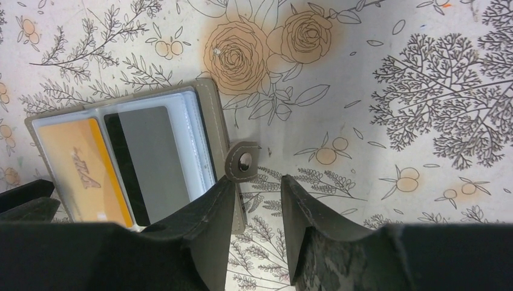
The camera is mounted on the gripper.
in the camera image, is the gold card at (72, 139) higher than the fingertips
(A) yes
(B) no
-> A
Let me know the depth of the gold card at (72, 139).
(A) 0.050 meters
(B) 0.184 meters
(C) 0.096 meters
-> B
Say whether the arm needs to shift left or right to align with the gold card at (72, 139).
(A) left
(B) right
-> A
